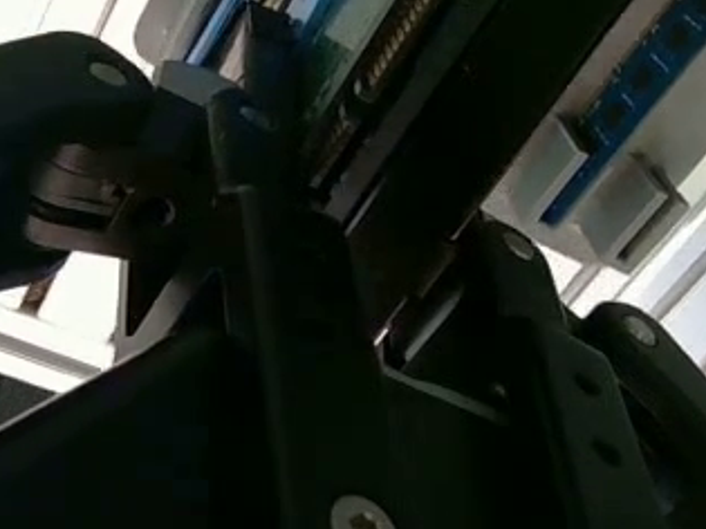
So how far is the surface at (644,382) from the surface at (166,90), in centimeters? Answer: The distance is about 7.1 centimetres.
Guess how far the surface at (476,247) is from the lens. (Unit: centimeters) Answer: Looks like 12.4 centimetres.
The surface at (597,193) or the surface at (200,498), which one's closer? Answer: The surface at (200,498) is nearer the lens.
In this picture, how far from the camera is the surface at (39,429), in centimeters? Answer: Its depth is about 6.9 centimetres.
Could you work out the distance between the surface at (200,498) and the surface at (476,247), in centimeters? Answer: Roughly 6.4 centimetres.
